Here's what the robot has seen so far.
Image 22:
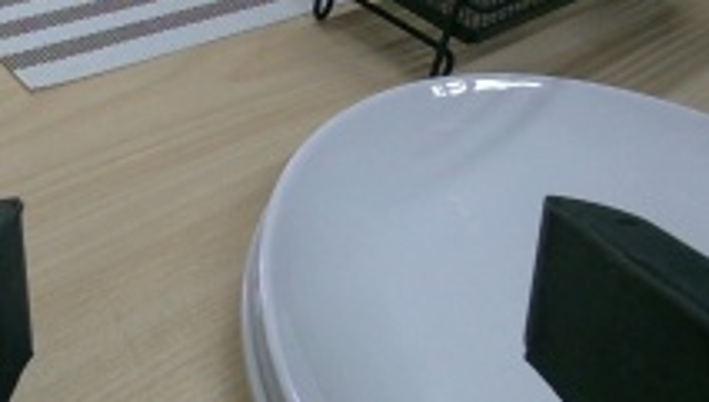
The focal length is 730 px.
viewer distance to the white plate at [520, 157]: 0.247 metres.
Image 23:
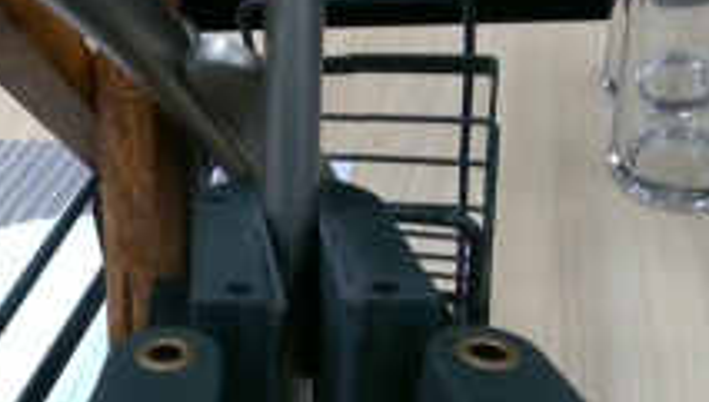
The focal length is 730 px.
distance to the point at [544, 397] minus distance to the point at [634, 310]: -0.229 metres.
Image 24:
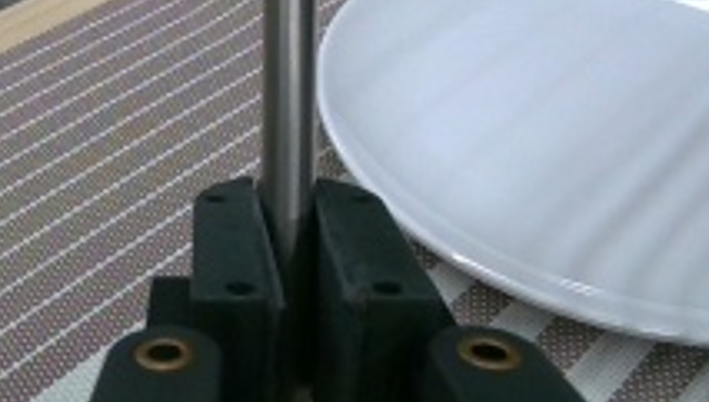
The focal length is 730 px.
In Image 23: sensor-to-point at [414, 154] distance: 0.383 metres.
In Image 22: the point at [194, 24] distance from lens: 0.293 metres.
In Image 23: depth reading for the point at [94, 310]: 0.141 metres.
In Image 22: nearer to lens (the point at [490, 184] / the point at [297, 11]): The point at [490, 184].
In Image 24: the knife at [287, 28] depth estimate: 0.094 metres.
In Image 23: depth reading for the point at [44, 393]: 0.114 metres.
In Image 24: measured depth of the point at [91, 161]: 0.246 metres.
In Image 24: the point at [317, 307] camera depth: 0.095 metres.
